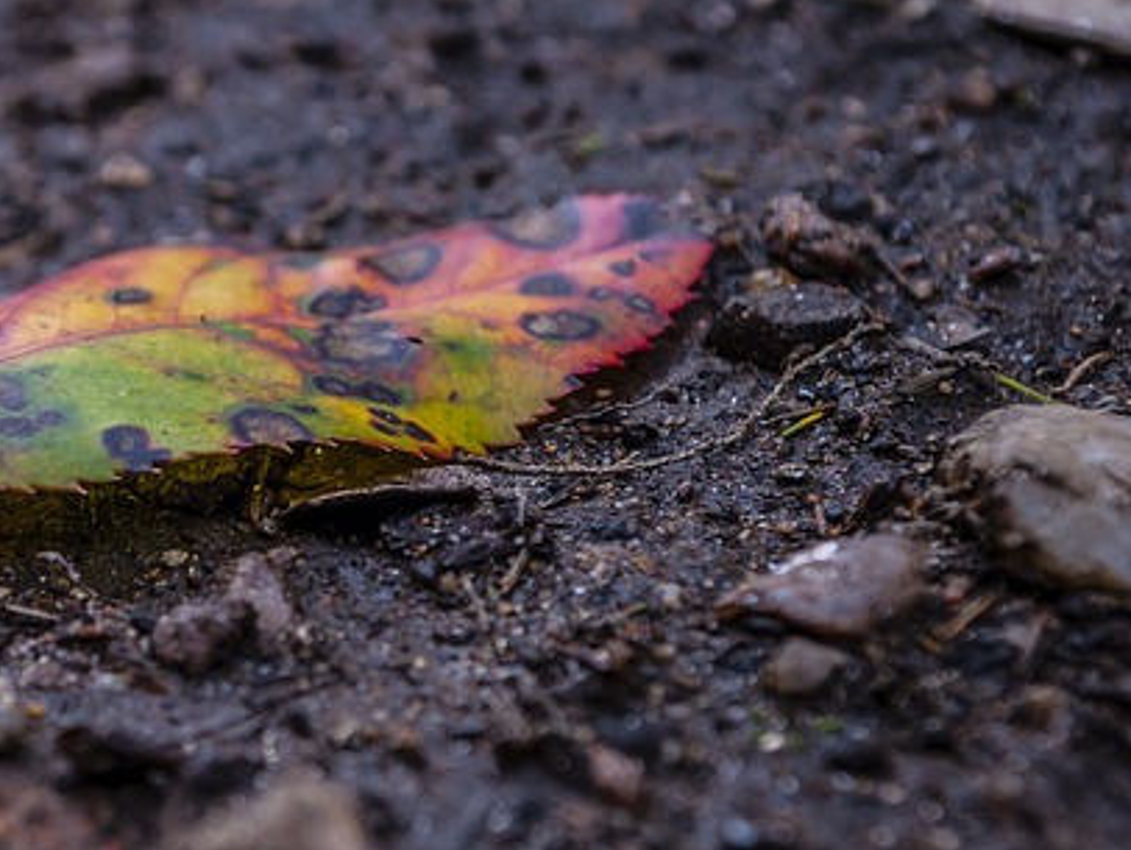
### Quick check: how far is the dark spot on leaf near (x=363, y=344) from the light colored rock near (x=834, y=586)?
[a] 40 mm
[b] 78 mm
[a]

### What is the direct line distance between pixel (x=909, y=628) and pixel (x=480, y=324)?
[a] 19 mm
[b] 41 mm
[b]

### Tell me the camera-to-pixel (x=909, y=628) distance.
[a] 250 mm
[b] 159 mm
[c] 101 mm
[b]

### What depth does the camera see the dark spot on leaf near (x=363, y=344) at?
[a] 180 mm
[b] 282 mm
[a]

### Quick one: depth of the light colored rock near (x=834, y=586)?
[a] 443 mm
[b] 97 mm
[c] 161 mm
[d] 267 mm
[c]

